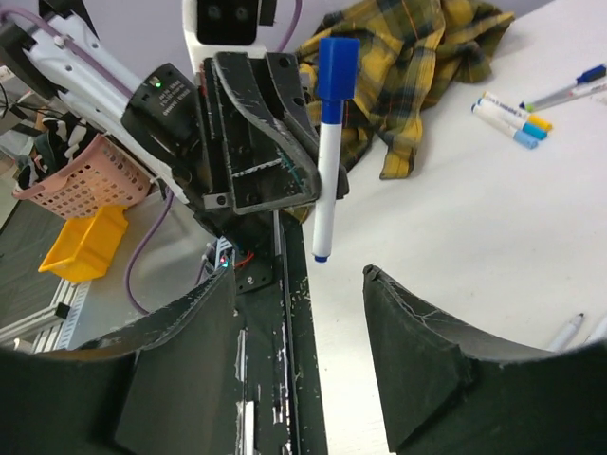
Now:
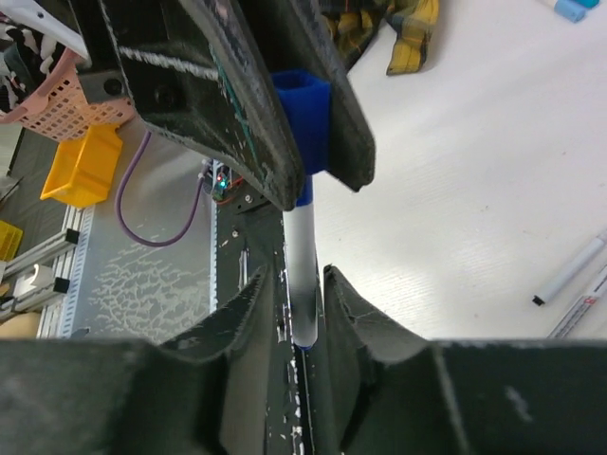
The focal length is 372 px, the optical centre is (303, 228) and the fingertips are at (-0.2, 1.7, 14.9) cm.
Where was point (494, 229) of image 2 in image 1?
[480, 314]
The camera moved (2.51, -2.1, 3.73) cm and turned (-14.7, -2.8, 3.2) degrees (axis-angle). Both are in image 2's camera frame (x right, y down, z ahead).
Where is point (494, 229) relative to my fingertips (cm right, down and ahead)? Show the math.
Same point in image 1: (480, 314)
Lens distortion: small
Without the rotation = (480, 314) rotated by (14.7, 2.8, -3.2) degrees = (501, 208)
Parallax in y = 208 − 229 = -21 px
Pixels from centre = 208 − 228 = -20 px
Depth = (focal length × move down − pixels from centre × move ahead) / parallax = (372 × (-2.1) − (-20) × 3.73) / (-21) = (-781.2 − (-74.6)) / (-21) = -706.6 / (-21) = 33.6 cm
Right of the camera = (x − centre x) × depth / focal length = (494 − 303) × 33.6 / 372 = 17.3 cm
Down from the camera = (y − centre y) × depth / focal length = (229 − 228) × 33.6 / 372 = 0.1 cm
From the fingertips = (right, down, depth) − fingertips = (17.3, 0.1, 33.6) − (-0.2, 1.7, 14.9) = (17.5, -1.6, 18.7) cm
If I closed now, would that point be between the fingertips? no
